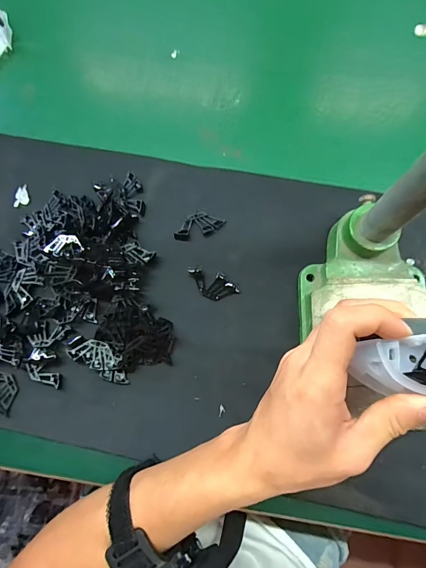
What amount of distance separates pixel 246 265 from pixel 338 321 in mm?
170

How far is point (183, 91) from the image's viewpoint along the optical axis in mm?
414

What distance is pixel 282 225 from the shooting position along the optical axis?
1.142ft

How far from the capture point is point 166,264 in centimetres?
34.2

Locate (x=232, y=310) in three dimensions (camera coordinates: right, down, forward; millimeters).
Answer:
(19, 26, 332)

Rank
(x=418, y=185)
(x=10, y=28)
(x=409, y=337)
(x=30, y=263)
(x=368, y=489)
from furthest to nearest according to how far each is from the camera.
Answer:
1. (x=10, y=28)
2. (x=30, y=263)
3. (x=368, y=489)
4. (x=418, y=185)
5. (x=409, y=337)

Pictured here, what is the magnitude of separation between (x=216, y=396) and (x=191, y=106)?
1.090 ft

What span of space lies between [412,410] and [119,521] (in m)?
0.213

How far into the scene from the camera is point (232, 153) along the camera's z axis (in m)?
0.385

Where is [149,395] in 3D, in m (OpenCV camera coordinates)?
(-0.059, 0.104, 0.320)

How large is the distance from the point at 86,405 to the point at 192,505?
0.481 ft

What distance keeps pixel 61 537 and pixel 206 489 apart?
136 millimetres

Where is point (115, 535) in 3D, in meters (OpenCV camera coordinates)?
(-0.070, 0.179, 0.243)

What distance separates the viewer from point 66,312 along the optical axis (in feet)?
1.095

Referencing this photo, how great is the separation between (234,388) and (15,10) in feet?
1.879

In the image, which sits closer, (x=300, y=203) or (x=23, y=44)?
(x=300, y=203)

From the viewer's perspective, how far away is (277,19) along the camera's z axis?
0.732m

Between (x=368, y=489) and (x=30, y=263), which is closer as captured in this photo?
(x=368, y=489)

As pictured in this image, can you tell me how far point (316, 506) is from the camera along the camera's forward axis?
299 mm

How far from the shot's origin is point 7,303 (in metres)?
0.340

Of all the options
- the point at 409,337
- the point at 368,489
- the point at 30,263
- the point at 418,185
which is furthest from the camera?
the point at 30,263

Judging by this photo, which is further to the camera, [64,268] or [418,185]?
[64,268]

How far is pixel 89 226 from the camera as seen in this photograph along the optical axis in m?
0.349
